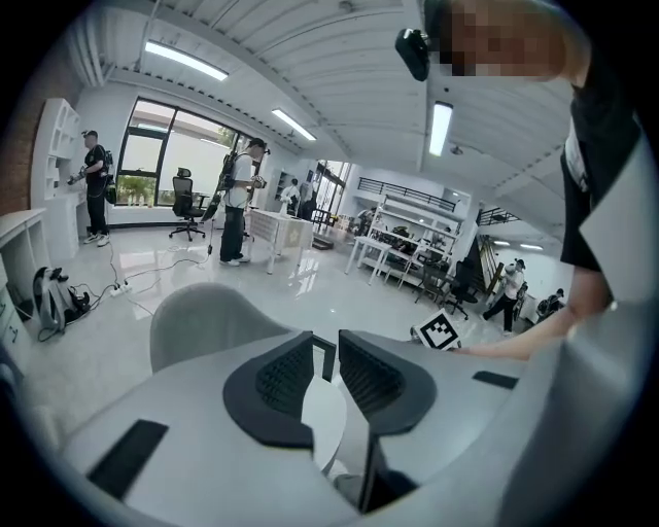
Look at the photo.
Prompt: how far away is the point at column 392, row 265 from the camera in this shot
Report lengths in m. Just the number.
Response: 3.35

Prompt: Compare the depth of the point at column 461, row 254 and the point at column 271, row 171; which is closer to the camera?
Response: point at column 461, row 254

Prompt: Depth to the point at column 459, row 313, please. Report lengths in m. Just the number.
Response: 2.53

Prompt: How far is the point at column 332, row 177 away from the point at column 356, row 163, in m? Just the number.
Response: 1.07

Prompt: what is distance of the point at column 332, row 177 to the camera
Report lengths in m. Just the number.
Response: 4.55

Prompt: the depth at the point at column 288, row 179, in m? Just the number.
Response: 3.90

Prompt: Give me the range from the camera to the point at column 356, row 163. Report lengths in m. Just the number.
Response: 3.68

